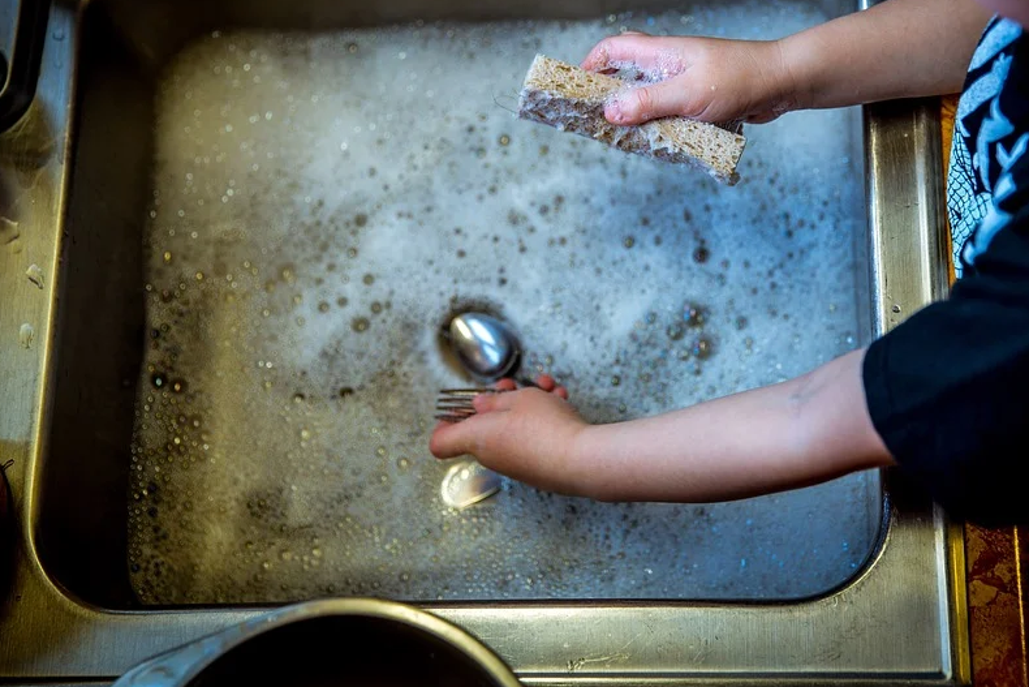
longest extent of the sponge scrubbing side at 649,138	10.6 centimetres.
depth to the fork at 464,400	63.1 centimetres.
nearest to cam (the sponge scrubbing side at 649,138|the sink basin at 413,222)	The sponge scrubbing side.
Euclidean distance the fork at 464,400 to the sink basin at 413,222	10.6 centimetres.
